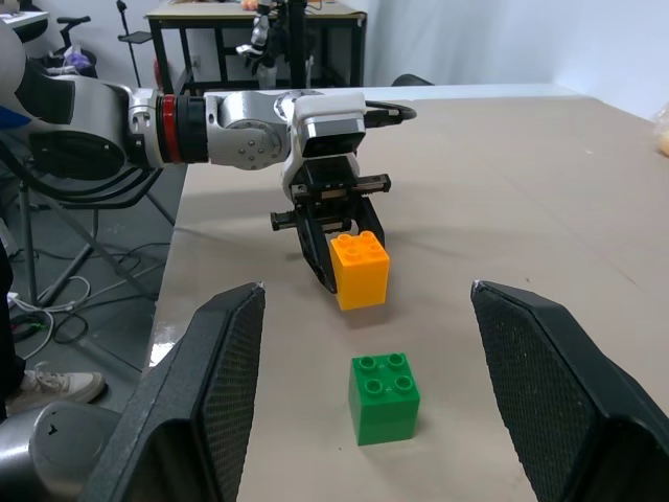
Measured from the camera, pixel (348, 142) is 28.3 centimeters away.
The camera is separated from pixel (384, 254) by 26.2 centimeters.
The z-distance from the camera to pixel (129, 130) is 32.7 centimeters.
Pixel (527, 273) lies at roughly 34.8 centimeters from the camera.
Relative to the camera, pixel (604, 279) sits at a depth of 34.3 centimeters.
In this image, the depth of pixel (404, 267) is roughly 35.1 centimeters.
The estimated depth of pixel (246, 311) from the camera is 8.4 centimeters.
